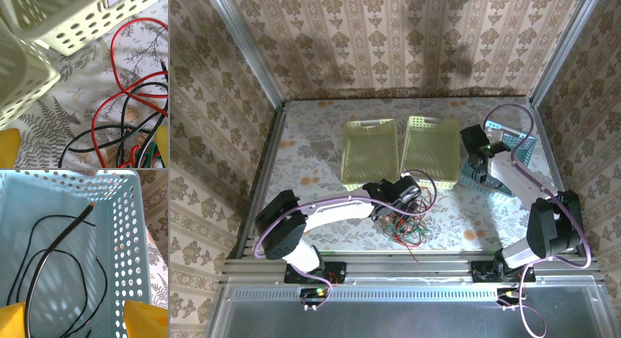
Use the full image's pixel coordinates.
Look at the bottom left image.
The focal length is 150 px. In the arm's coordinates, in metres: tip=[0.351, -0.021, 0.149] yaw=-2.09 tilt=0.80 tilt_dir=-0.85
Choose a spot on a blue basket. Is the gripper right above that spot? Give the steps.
Blue basket: pixel (131, 256)
Where the gripper would land: (48, 304)
Error right in the image ≈ 0.112 m
Error up in the image ≈ 0.065 m
Image right, in the arm's axes = (cos(yaw), sin(yaw)) = (cos(-2.09), sin(-2.09)) = (-0.496, -0.868)
Image up, in the arm's axes = (-sin(yaw), cos(yaw)) = (0.868, -0.496)
Move = error right × image right + error up × image up = 0.112 × (-0.496, -0.868) + 0.065 × (0.868, -0.496) = (0.001, -0.129) m
Goal = tip + move = (0.351, -0.021) + (0.001, -0.129) = (0.352, -0.150) m
Length of the move = √(0.001² + (-0.129)²) = 0.129 m
Lined up (within 0.02 m)? 0.129 ≥ 0.02, so no
